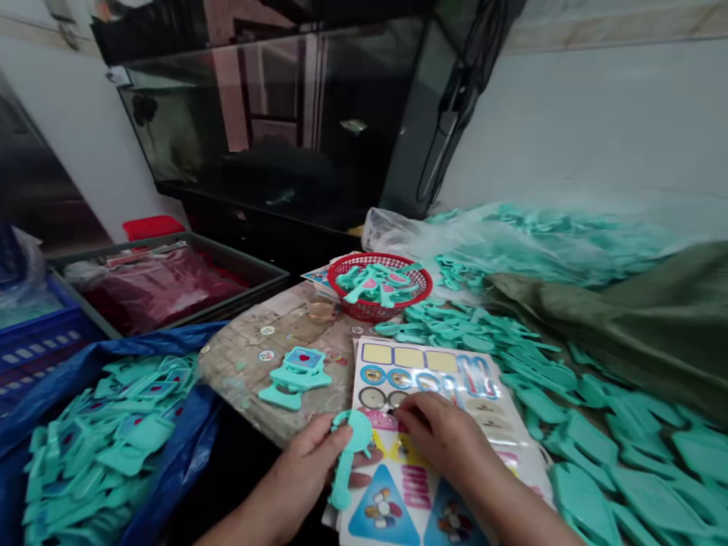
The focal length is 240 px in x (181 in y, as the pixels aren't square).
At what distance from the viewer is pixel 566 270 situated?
28.00 inches

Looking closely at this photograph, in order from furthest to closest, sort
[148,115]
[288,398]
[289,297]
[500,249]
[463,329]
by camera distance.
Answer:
1. [148,115]
2. [500,249]
3. [289,297]
4. [463,329]
5. [288,398]

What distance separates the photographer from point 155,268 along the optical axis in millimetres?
823

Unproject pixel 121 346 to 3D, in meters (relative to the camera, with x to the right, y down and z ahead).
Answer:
(-0.466, 0.188, 0.389)

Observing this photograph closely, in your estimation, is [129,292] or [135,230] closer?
[129,292]

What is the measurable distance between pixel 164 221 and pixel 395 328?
1559mm

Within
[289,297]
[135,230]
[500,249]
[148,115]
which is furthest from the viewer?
[135,230]

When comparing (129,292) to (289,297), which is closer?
(289,297)

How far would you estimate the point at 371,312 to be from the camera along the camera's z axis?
0.445m

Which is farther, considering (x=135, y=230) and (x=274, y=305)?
(x=135, y=230)

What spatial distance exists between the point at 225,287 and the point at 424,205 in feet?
3.134

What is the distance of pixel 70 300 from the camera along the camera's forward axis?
66.1cm

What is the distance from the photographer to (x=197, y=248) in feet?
3.893

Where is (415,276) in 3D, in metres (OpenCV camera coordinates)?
(0.097, 0.009, 0.488)

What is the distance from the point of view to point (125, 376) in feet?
1.314

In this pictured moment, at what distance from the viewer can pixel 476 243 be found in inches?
26.18

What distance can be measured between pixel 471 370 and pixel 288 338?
304mm

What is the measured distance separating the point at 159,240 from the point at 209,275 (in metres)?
0.533

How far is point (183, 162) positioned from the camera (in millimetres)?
1020

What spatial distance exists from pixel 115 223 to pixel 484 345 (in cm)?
195.8

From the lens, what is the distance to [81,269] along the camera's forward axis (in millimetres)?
797

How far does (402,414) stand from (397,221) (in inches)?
21.41

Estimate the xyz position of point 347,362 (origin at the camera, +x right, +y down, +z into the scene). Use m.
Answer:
(-0.029, 0.196, 0.385)
